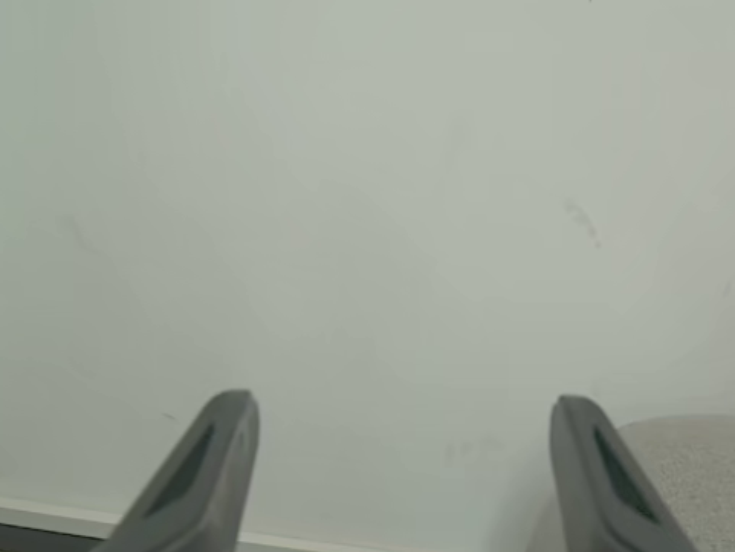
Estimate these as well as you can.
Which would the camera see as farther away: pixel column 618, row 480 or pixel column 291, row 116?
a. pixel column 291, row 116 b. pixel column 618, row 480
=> a
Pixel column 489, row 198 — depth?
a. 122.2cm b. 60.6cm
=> b
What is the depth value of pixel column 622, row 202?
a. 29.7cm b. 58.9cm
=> b
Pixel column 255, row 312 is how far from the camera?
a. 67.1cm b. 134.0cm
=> a
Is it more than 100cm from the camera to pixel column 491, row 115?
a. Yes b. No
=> b
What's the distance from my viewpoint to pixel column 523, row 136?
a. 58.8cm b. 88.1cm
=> a
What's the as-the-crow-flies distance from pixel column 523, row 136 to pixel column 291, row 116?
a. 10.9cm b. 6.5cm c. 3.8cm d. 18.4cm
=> d
